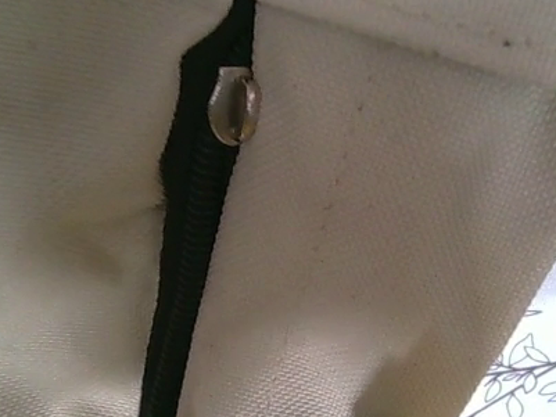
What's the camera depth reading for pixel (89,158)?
approx. 7.4cm
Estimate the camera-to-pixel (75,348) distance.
approx. 9.1cm
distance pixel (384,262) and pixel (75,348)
approx. 5.5cm
